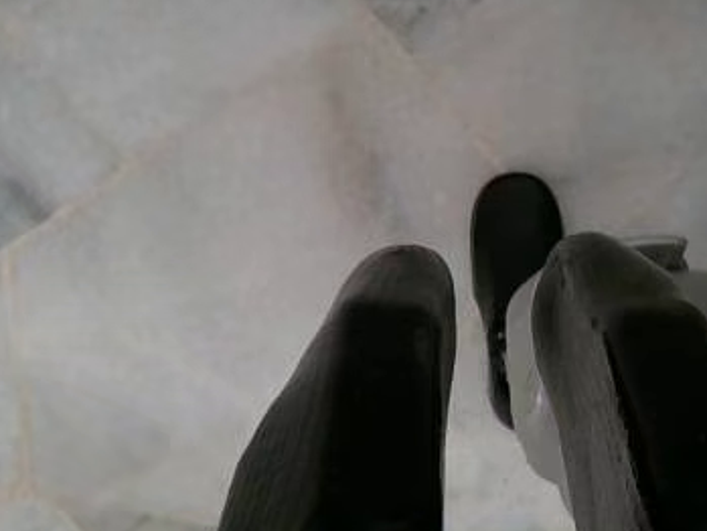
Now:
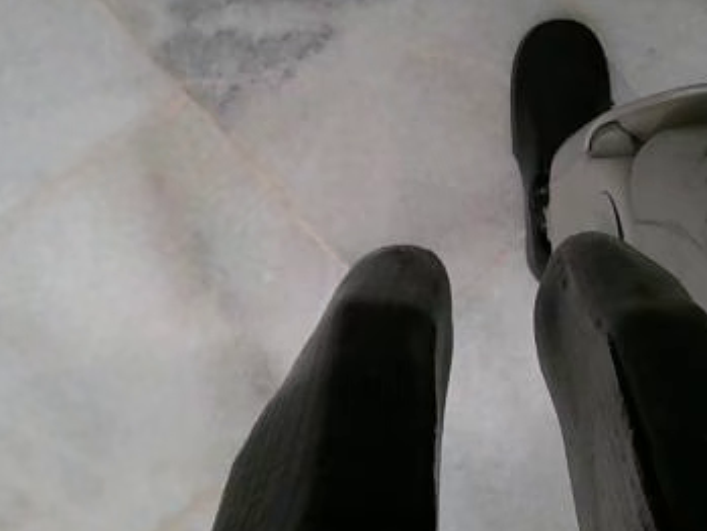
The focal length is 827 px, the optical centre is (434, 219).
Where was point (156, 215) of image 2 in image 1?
[331, 135]
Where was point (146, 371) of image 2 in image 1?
[305, 298]
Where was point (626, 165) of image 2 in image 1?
moved
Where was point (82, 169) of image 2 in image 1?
[260, 86]
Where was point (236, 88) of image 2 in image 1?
[423, 9]
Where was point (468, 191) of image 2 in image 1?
[647, 117]
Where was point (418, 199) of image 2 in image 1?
[596, 124]
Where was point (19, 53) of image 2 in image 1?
out of view
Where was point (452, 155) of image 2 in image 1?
[633, 80]
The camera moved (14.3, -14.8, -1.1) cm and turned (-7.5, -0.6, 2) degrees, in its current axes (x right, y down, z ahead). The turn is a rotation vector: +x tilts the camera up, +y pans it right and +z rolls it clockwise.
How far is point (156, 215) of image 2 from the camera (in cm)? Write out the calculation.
In image 1: (331, 135)
Lens distortion: small
Corrected for the turn = (331, 135) rotated by (7.5, 0.6, -2) degrees = (333, 27)
Disparity in y = 27 − 215 = -188 px
Pixels from centre = 27 − 219 = -192 px
Depth = (focal length × move down − pixels from centre × move ahead) / disparity = (827 × (-14.8) − (-192) × (-1.1)) / (-188) = (-12239.6 − 211.2) / (-188) = -12450.8 / (-188) = 66.2 cm
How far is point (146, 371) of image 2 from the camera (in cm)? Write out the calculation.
In image 1: (305, 298)
Lens distortion: small
Corrected for the turn = (305, 298) rotated by (7.5, 0.6, -2) degrees = (315, 194)
Disparity in y = 194 − 371 = -177 px
Pixels from centre = 194 − 219 = -25 px
Depth = (focal length × move down − pixels from centre × move ahead) / disparity = (827 × (-14.8) − (-25) × (-1.1)) / (-177) = (-12239.6 − 27.5) / (-177) = -12267.1 / (-177) = 69.3 cm
